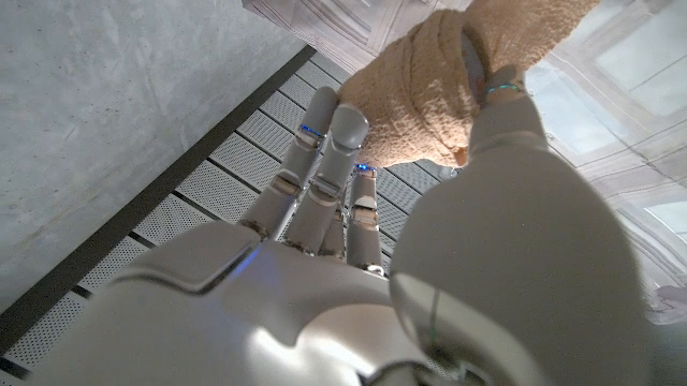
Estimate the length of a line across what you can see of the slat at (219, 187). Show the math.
True size ≈ 16.6 cm
Endpoints: (206, 208), (228, 175)
Size in pixels = √((228 − 206)² + (208 − 175)²) = 40 px
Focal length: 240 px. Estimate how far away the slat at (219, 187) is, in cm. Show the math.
Distance = focal length × true size / size in pixels = 240 × 16.6 / 40 = 99.6 cm
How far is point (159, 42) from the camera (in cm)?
67.1
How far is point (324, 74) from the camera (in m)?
1.635
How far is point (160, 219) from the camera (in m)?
0.929
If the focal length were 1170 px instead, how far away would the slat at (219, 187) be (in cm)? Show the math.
Distance = focal length × true size / size in pixels = 1170 × 16.6 / 40 = 485.6 cm
